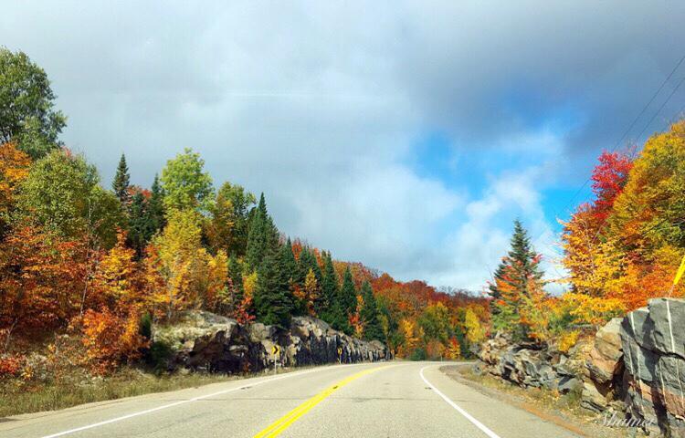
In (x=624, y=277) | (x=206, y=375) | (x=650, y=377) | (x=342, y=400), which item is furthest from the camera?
(x=206, y=375)

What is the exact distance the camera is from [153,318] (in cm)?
2712

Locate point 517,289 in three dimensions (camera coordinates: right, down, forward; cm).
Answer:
(1409, 570, 3241)

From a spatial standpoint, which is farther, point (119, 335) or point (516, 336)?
point (516, 336)

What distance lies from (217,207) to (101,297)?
41.9 metres

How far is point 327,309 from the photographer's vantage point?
76.1m

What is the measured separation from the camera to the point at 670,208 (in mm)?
24375

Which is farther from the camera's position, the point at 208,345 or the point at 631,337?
the point at 208,345

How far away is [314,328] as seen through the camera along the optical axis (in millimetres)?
56500

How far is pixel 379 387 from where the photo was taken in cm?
1700

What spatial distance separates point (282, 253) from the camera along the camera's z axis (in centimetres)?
6400

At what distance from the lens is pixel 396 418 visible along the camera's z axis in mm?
9242

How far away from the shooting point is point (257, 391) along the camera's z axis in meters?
14.8

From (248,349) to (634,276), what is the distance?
28914 mm

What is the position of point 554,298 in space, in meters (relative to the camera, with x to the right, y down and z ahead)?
(11.77, 4.43, 22.31)

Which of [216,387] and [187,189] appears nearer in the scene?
[216,387]

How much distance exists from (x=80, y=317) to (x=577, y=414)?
22825 millimetres

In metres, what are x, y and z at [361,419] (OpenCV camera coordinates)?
(0.42, 4.48, 9.00)

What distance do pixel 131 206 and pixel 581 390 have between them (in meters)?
64.6

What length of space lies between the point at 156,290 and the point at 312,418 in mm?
22298

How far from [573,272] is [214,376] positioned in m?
20.8

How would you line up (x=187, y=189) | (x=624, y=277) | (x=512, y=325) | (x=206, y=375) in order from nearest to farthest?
(x=624, y=277), (x=206, y=375), (x=512, y=325), (x=187, y=189)

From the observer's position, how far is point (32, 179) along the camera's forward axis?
25.7 m
